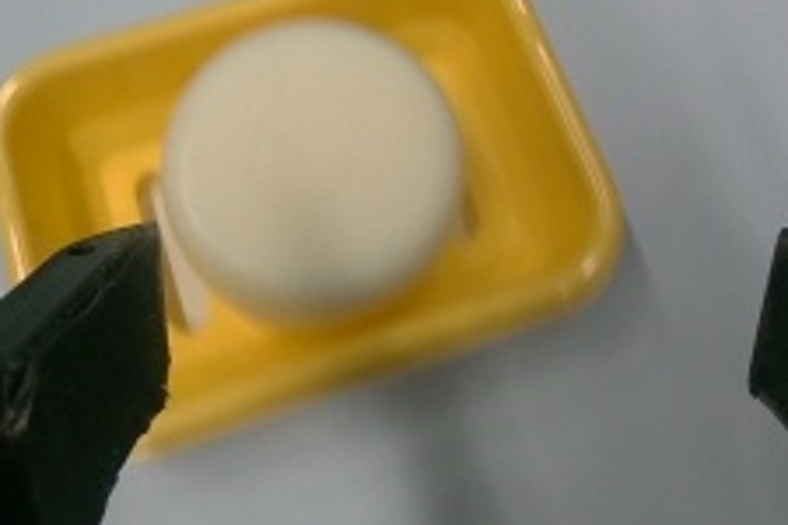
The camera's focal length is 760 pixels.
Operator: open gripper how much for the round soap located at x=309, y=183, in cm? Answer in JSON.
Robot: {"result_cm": 6.1}
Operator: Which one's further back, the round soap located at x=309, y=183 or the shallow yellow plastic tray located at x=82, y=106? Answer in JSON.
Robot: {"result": "shallow yellow plastic tray"}
